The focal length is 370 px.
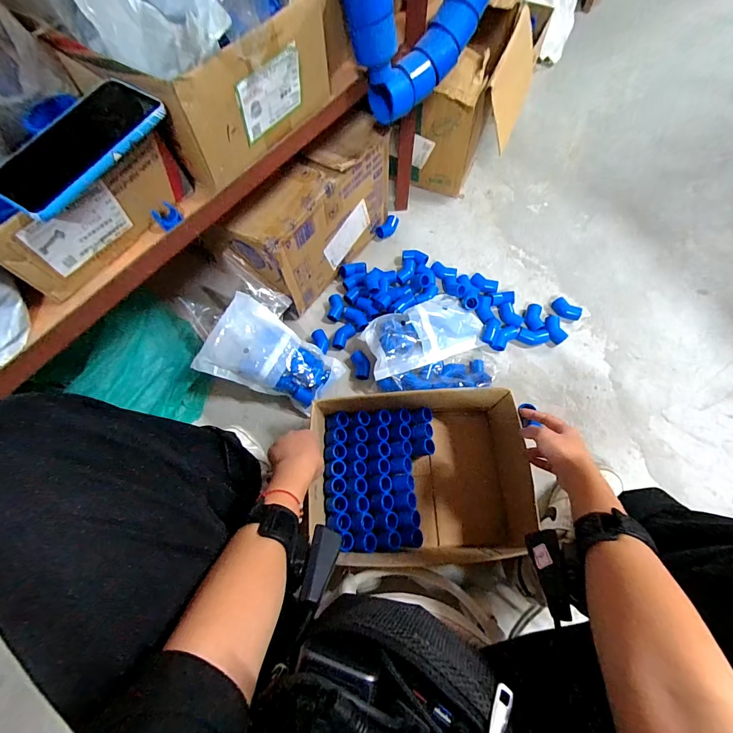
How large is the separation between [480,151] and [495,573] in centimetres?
89.9

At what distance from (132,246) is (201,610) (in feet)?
1.284

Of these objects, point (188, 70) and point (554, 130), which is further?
point (554, 130)

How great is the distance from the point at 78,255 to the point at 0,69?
18.7 cm

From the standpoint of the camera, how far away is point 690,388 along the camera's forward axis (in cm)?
66.1

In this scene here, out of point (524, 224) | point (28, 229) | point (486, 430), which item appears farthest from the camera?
point (524, 224)

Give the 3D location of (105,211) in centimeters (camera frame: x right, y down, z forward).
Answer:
(-26.6, -15.8, 37.5)

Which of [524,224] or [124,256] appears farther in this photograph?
[524,224]

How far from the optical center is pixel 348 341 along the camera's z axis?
0.718 meters

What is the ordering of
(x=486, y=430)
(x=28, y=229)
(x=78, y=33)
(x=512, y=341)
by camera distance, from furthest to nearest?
1. (x=512, y=341)
2. (x=486, y=430)
3. (x=78, y=33)
4. (x=28, y=229)

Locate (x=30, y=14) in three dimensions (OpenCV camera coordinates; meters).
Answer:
(-0.315, -0.330, 0.345)

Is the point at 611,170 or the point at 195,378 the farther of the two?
the point at 611,170

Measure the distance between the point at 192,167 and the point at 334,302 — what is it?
35.7 centimetres

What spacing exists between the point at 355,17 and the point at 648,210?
726 millimetres

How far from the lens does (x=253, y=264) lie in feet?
2.072

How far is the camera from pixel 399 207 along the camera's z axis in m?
0.832

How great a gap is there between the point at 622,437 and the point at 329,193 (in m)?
0.646

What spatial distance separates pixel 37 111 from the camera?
373 millimetres

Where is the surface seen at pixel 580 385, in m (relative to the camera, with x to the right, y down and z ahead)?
(0.394, 0.035, 0.677)

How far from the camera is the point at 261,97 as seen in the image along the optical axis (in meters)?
0.406

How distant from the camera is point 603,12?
3.359ft

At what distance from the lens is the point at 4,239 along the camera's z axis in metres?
0.318

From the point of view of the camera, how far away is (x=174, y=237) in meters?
0.432
